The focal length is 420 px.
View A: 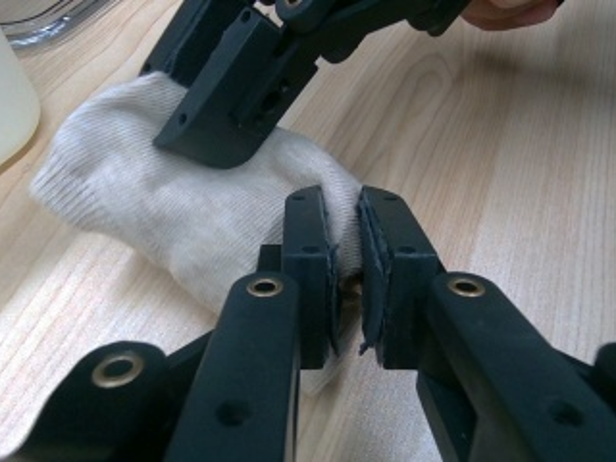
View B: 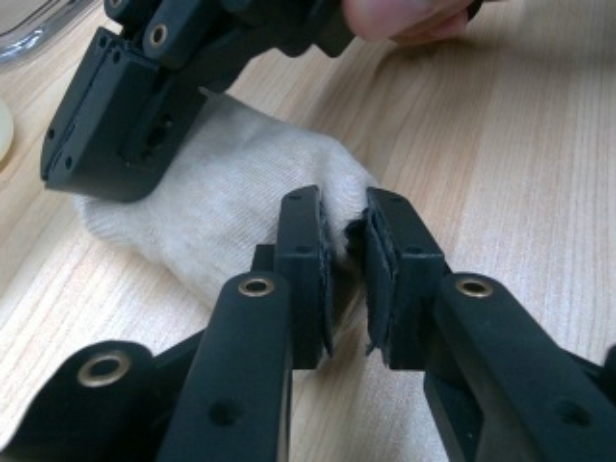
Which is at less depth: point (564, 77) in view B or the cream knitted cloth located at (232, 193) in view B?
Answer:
The cream knitted cloth located at (232, 193) in view B is in front.
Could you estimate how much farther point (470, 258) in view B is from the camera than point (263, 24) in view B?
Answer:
Point (470, 258) in view B sits 3.8 centimeters further back.
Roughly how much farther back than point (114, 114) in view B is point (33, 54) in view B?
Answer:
The gap is 9.2 centimeters.
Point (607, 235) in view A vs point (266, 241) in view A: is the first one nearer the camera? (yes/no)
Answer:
No
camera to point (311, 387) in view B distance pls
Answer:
About 10.8 centimeters.
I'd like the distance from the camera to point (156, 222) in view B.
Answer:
It's roughly 10.6 centimeters from the lens.
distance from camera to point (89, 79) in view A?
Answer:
About 17.6 centimeters from the camera.
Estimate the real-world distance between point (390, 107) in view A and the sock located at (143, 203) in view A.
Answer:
Somewhere around 11.3 centimeters.
